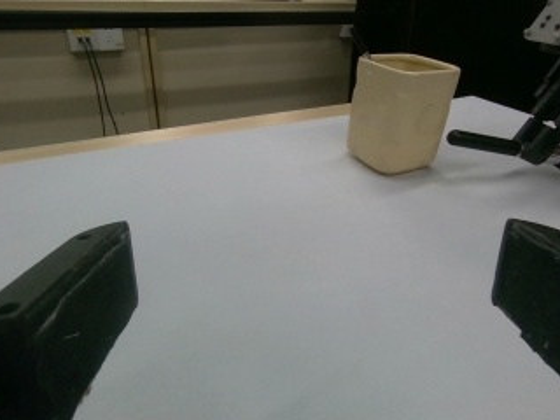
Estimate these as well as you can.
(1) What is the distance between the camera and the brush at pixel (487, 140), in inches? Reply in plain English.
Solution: About 15.5 in from the camera.
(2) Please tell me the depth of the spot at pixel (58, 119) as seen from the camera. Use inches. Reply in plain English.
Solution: The spot at pixel (58, 119) sits about 52.5 in away.
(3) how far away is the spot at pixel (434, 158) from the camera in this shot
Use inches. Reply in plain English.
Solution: Maybe 16.5 in.
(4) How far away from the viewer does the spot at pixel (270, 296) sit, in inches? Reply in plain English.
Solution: Roughly 9.8 in.
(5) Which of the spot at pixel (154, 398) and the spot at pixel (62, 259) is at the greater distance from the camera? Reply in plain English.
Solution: The spot at pixel (154, 398), it's more distant.
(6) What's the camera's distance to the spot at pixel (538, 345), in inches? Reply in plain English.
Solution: 3.1 in or so.
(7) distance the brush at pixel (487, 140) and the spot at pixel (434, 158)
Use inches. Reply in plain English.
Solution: Straight line: 2.1 in.
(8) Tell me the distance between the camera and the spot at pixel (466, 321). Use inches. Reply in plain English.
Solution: It's about 9.5 in away.
